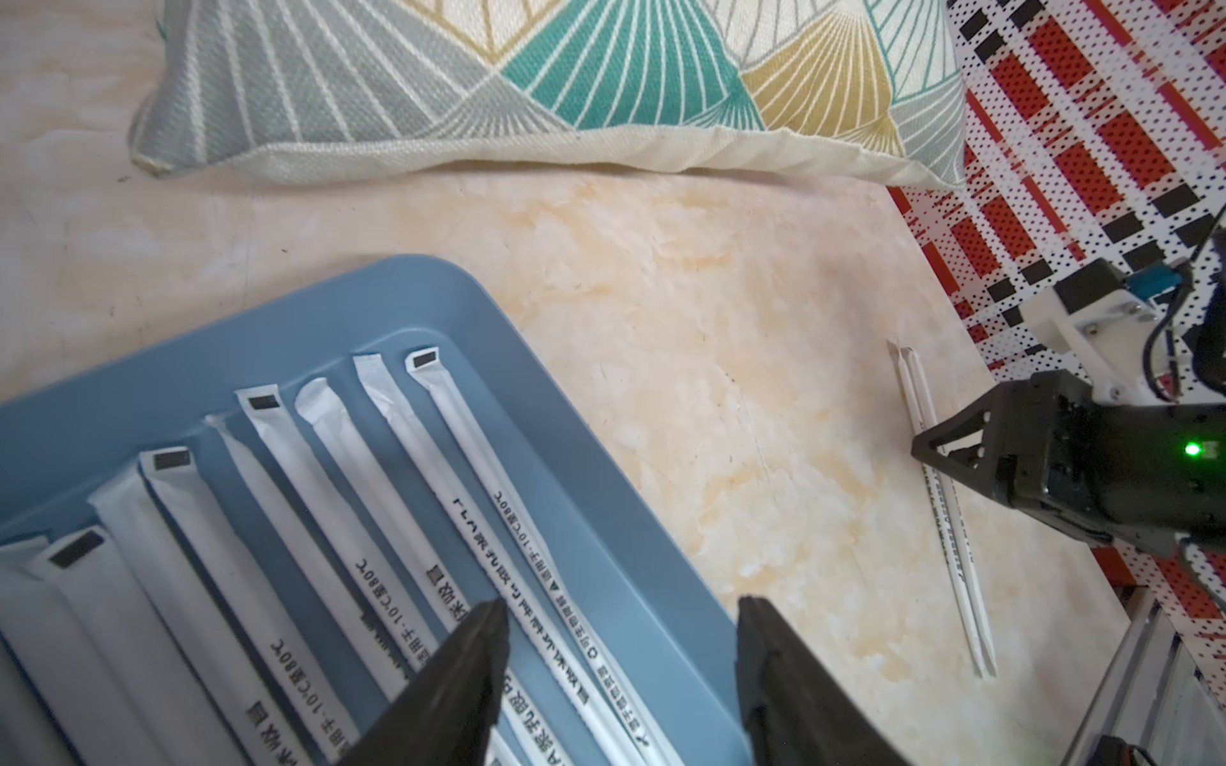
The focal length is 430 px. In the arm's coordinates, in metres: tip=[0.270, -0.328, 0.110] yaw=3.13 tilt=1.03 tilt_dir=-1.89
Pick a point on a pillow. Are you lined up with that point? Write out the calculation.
Pillow: at (304, 91)
Going straight down, the gripper lands at: (512, 623)
Error right in the image ≈ -0.095 m
Error up in the image ≈ 0.125 m
Image right, in the arm's axes = (cos(yaw), sin(yaw)) = (cos(3.13), sin(3.13)) = (-1.000, 0.012)
Image up, in the arm's axes = (-sin(yaw), cos(yaw)) = (-0.012, -1.000)
Move = error right × image right + error up × image up = -0.095 × (-1.000, 0.012) + 0.125 × (-0.012, -1.000) = (0.093, -0.126) m
Goal = tip + move = (0.270, -0.328) + (0.093, -0.126) = (0.363, -0.454) m
Distance to move = √(0.093² + (-0.126)²) = 0.157 m
Lined up (within 0.02 m)? 0.157 ≥ 0.02, so no
